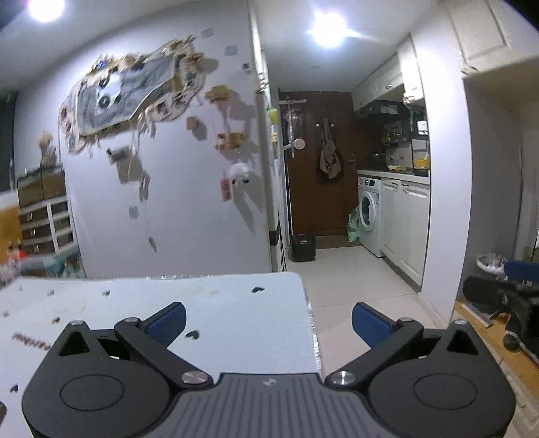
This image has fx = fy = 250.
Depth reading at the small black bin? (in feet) 8.7
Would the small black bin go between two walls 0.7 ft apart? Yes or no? no
